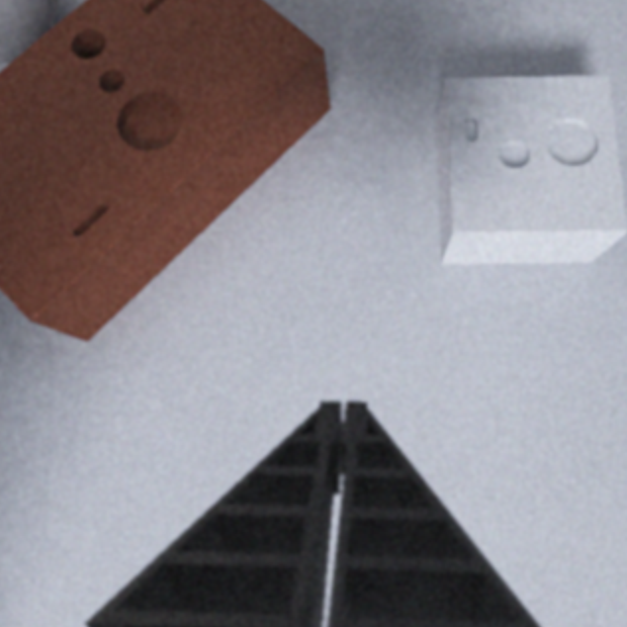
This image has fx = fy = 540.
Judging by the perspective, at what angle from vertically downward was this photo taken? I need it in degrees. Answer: 15°
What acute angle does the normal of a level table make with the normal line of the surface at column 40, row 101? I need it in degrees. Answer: 0°
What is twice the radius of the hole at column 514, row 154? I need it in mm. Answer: 17 millimetres
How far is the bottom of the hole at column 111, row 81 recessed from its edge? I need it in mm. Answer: 10 millimetres
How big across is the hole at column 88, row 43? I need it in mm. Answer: 20 millimetres
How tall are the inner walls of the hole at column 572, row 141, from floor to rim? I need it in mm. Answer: 4 millimetres
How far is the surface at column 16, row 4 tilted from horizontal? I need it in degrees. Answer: 82°
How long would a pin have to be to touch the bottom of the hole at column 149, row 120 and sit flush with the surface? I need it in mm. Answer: 8 millimetres
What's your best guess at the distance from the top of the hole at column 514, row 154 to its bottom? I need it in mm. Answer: 5 millimetres
